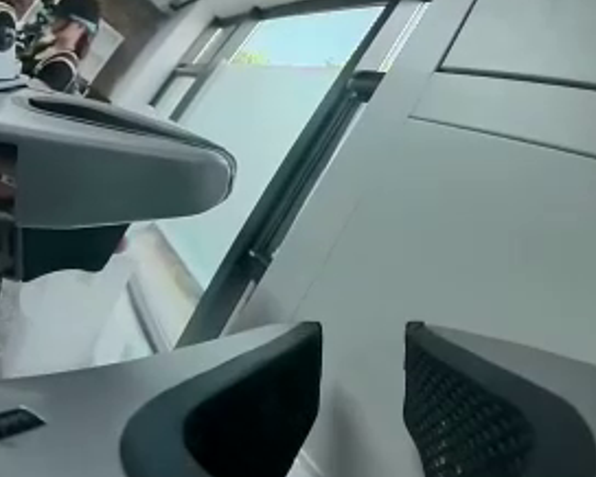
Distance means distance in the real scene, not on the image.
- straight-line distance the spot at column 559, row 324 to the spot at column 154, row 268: 213 centimeters
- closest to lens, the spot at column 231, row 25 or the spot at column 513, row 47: the spot at column 513, row 47
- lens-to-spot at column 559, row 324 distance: 8 centimeters
